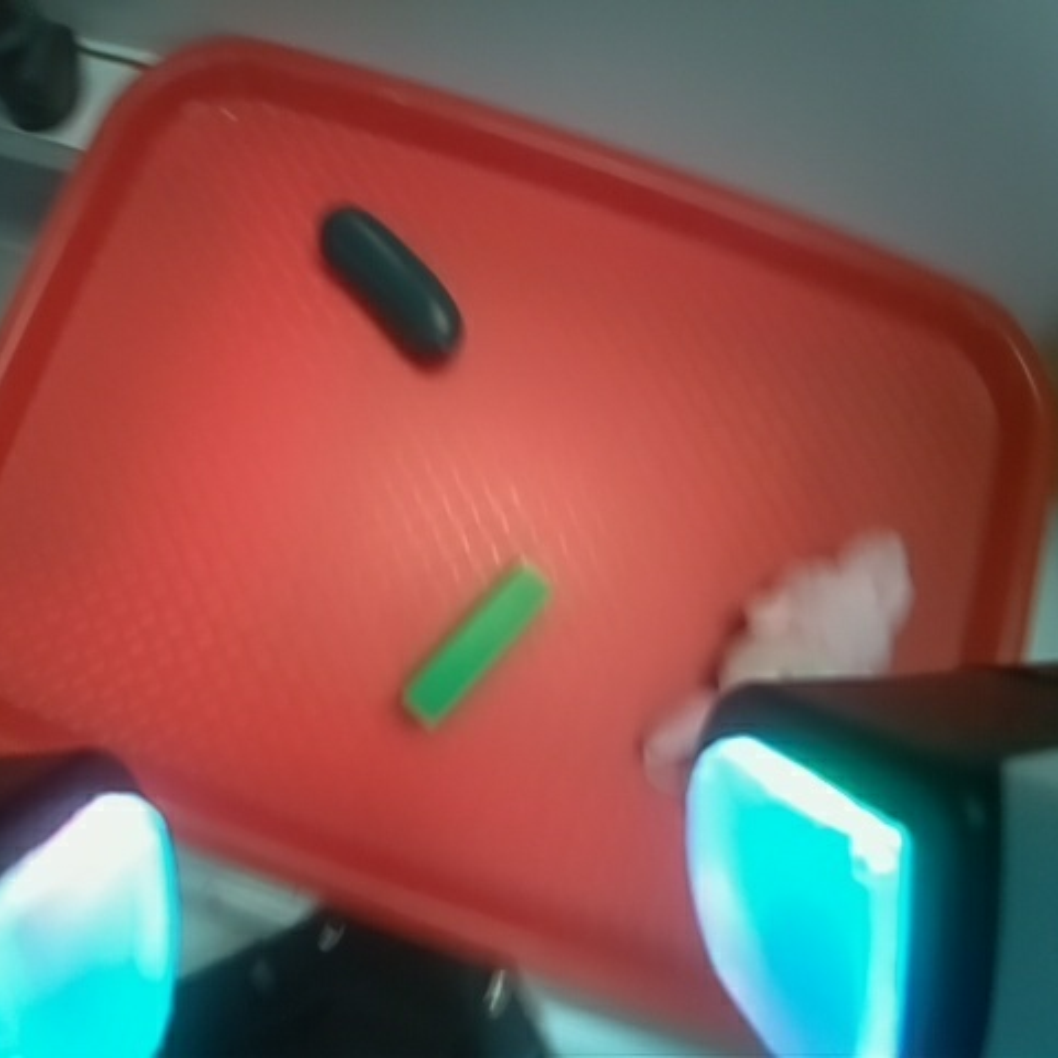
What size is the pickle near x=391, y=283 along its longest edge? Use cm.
7.3 centimetres.
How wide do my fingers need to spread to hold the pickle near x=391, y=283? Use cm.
2.9 centimetres.
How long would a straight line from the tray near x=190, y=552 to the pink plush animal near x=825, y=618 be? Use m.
0.232 metres.
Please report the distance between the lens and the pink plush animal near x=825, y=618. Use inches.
10.0 inches.
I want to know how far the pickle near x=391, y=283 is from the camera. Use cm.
27.1 centimetres.
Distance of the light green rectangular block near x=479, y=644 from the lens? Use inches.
9.8 inches.
